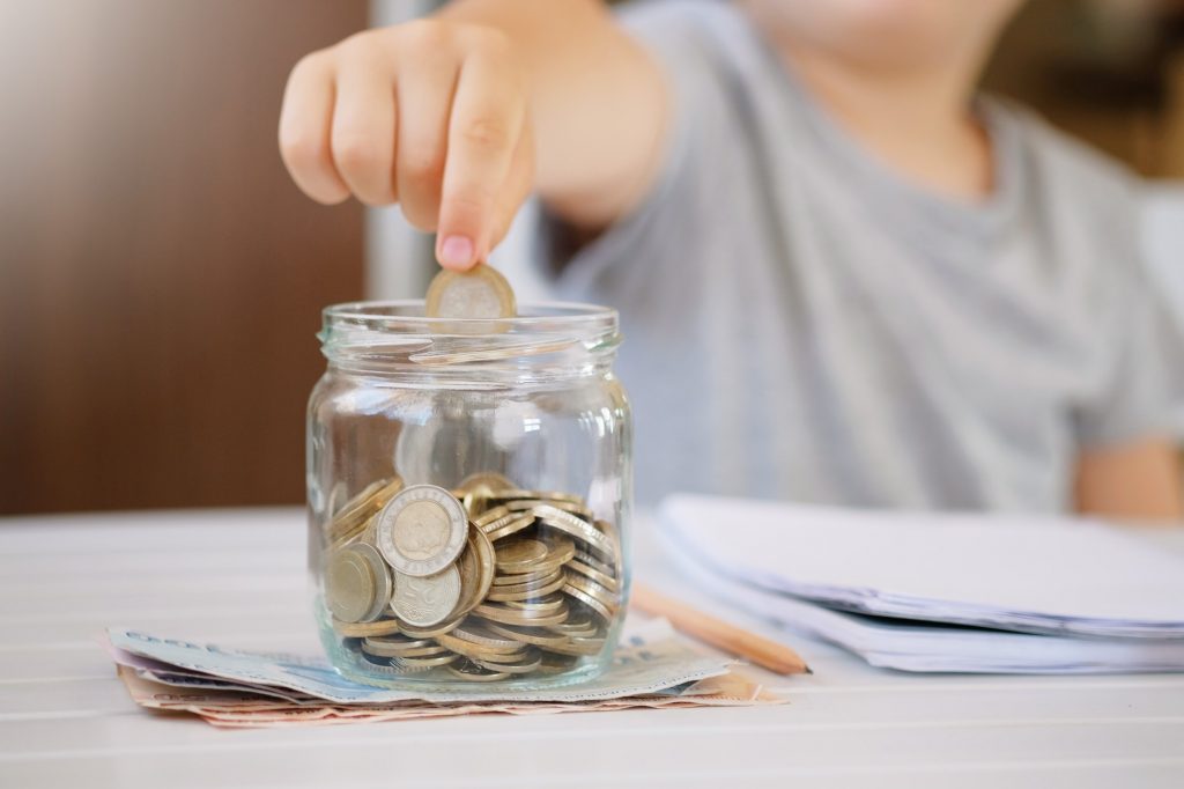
What's the distance from my viewpoint to the glass jar at [467, 496] (centimetres)? Answer: 50.8 centimeters
What's the distance from my viewpoint to the pile of coins (centimetres)? Answer: 47.9 centimeters
What's the distance from my viewpoint to the coin at [422, 530] (centimetres)? Answer: 48.0 centimeters
What's the distance from my viewpoint to point [341, 67] (centimetres)? Answer: 55.4 centimeters
What's the distance from my viewpoint to the pencil at [720, 633] (centimetres)? Answer: 56.6 centimeters
What's the distance from my viewpoint to point [535, 445] (centimetres)? Answer: 52.0 centimeters
